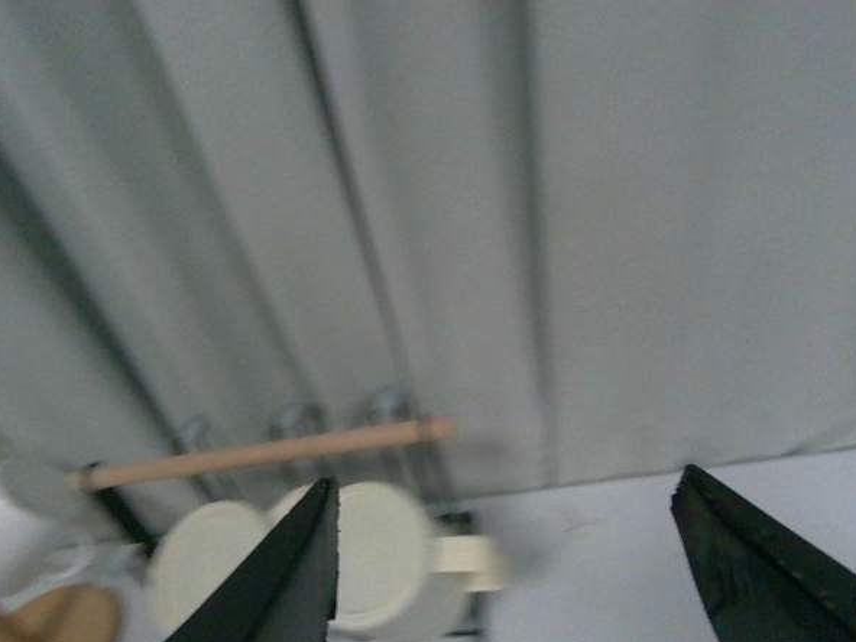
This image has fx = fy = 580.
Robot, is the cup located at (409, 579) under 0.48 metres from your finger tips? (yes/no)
Yes.
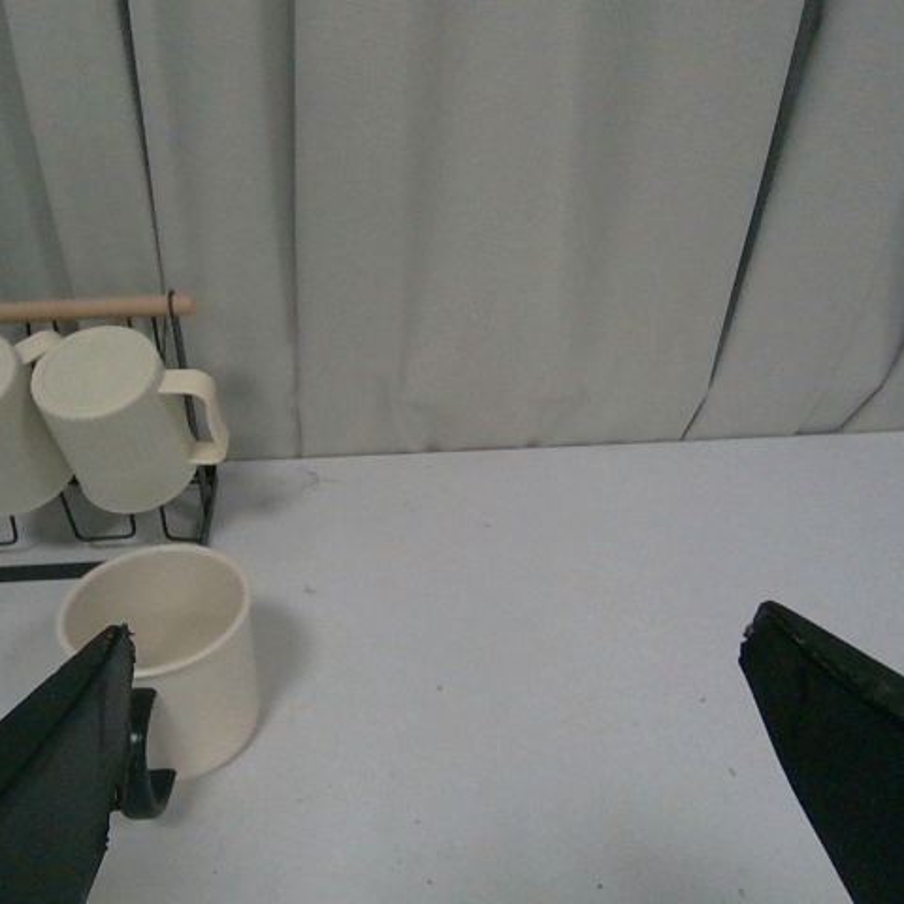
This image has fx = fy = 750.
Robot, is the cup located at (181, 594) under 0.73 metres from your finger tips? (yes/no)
Yes.
